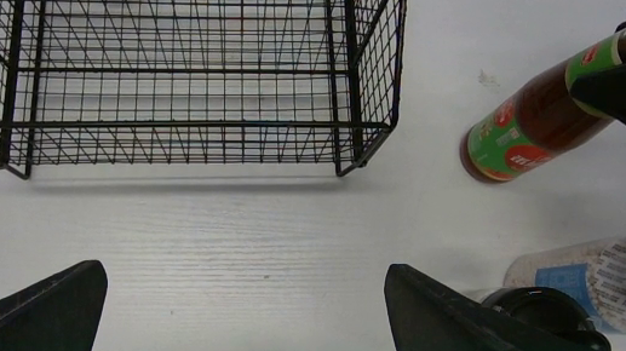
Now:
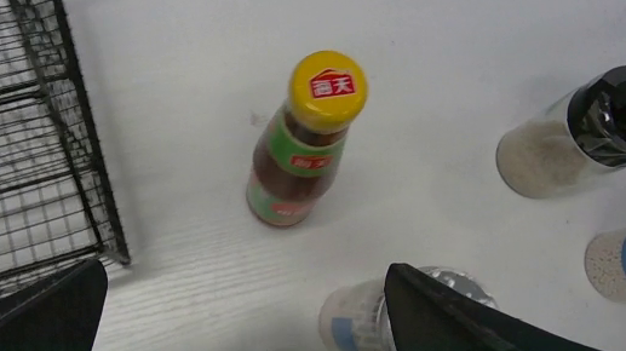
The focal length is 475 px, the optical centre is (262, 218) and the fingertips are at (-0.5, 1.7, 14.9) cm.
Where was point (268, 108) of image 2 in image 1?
[497, 71]
